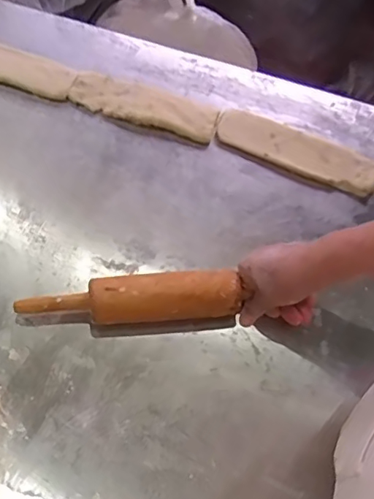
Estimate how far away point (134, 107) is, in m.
0.643
